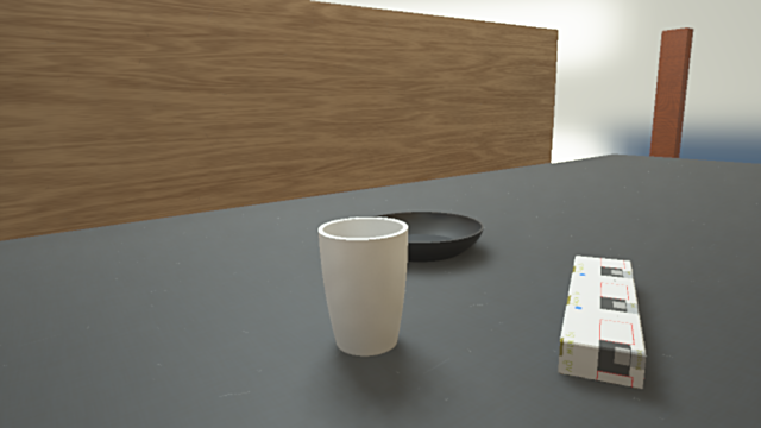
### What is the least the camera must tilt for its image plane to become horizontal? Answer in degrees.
77 deg

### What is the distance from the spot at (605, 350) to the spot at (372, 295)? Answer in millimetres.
117 millimeters

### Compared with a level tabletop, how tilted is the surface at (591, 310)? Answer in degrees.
0 deg

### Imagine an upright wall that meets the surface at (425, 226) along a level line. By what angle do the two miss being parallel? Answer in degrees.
45 deg

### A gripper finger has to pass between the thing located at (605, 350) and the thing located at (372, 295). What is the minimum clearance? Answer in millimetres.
85 millimeters

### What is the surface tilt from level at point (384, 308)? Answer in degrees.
83 deg

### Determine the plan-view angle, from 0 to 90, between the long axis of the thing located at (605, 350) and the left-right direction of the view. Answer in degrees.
65 deg

